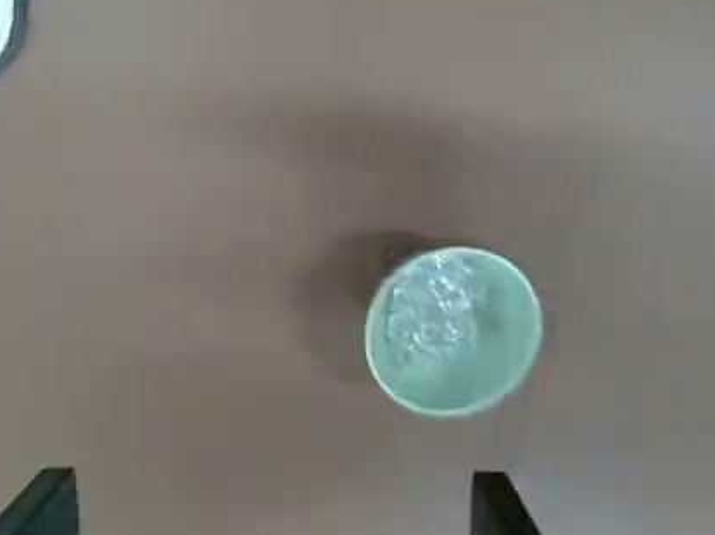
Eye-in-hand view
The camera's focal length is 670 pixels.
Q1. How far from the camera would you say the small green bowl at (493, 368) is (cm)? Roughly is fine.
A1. Approximately 49cm.

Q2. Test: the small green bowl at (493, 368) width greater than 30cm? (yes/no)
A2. No.

